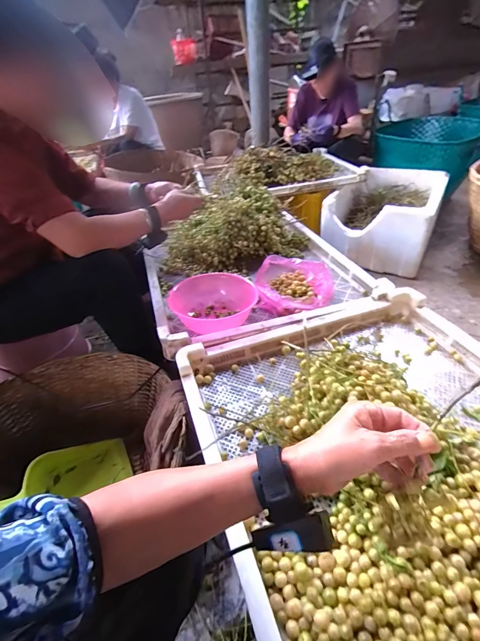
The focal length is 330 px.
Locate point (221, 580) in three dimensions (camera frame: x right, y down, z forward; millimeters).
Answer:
(-33, 472, 606)

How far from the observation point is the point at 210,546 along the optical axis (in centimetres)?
65.7

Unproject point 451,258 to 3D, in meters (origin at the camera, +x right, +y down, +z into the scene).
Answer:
(1.016, -0.298, 1.600)

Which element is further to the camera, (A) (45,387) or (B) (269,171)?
(B) (269,171)

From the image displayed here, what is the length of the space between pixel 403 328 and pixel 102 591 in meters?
0.739

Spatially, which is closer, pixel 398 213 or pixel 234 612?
pixel 234 612

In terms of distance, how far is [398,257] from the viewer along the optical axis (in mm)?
1444

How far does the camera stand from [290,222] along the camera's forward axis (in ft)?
3.942

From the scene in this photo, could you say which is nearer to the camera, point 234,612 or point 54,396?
point 234,612

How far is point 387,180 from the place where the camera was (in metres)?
1.793

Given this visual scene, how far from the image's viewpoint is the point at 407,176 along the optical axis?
1730 mm

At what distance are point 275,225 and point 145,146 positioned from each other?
164.2 centimetres

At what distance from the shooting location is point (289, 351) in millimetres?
735

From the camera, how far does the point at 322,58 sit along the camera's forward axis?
171.0 cm

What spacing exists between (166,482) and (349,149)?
2195mm

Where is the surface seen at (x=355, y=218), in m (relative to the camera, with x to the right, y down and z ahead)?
(0.587, -0.520, 1.695)

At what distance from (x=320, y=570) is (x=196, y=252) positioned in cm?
87.5

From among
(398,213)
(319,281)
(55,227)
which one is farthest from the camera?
(398,213)

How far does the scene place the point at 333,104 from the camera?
76.79 inches

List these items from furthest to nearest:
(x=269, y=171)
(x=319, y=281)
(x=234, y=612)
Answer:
(x=269, y=171) → (x=319, y=281) → (x=234, y=612)

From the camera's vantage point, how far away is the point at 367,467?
0.285 metres

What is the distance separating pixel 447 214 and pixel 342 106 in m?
0.873

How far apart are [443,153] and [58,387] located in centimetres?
195.7
